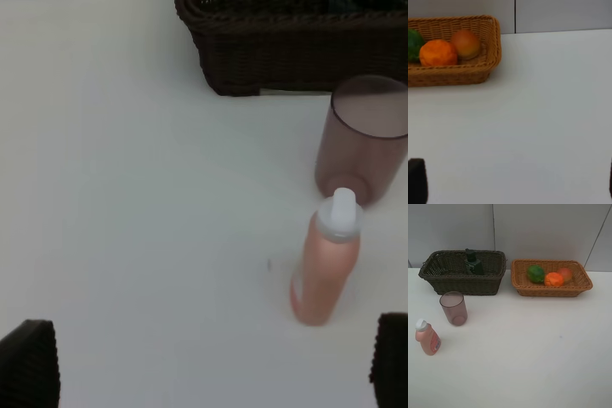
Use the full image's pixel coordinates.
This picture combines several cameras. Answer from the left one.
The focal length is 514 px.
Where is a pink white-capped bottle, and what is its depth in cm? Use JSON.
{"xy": [325, 272], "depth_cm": 33.4}
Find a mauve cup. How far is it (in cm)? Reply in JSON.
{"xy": [369, 135], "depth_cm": 37.5}
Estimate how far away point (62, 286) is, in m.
0.41
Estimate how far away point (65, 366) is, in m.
0.37
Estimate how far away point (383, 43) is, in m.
0.47
